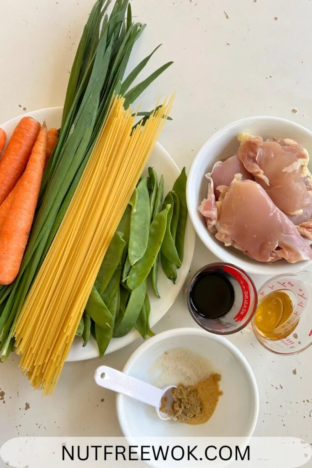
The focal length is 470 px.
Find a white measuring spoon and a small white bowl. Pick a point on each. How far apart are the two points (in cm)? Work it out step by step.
White measuring spoon: at (136, 389), depth ≈ 36.9 cm
Small white bowl: at (231, 385), depth ≈ 39.5 cm
Difference across the image ≈ 7.9 cm
Depth difference = 39.5 − 36.9 = 2.6 cm
Straight-line distance = √(difference across the image² + depth difference²) = √(7.9² + 2.6²) = 8.3 cm
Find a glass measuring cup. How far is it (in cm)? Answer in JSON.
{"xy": [238, 305], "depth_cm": 39.7}
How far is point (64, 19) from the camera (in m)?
0.424
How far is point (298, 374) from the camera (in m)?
0.417
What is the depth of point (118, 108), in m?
0.374
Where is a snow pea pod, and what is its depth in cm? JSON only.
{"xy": [155, 214], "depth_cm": 38.6}
